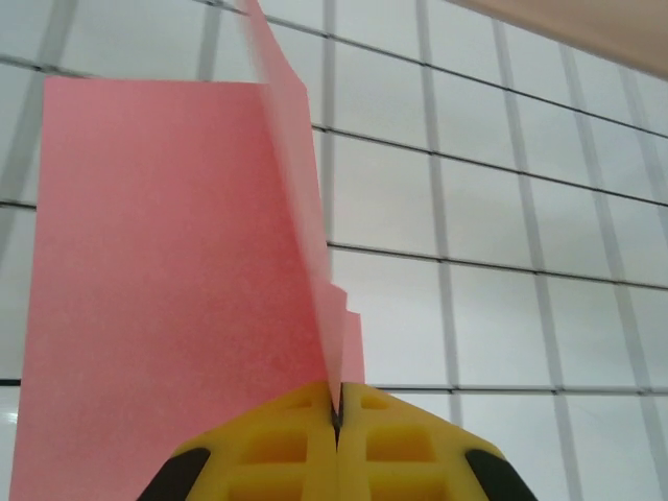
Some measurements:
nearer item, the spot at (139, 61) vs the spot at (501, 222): spot at (139, 61)
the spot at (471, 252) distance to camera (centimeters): 35
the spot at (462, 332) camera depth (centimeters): 32
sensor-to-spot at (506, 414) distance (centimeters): 31
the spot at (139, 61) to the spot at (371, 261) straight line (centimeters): 22
